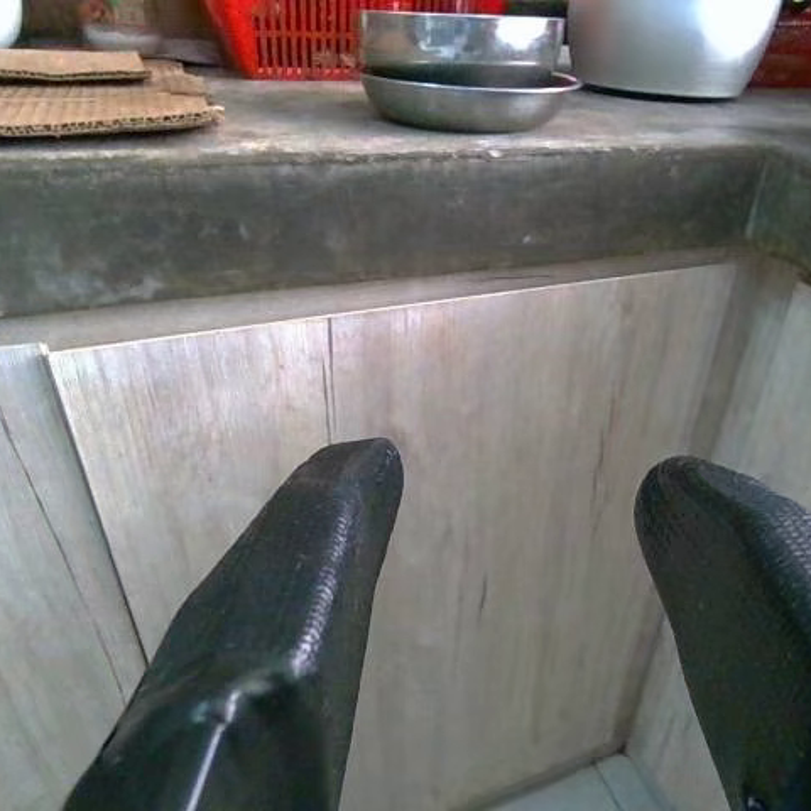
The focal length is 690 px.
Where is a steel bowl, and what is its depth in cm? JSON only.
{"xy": [455, 108], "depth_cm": 42.8}
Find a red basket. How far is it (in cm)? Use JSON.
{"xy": [296, 41], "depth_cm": 63.6}
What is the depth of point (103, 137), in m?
0.36
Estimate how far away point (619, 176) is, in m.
0.45
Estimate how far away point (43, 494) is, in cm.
40.6
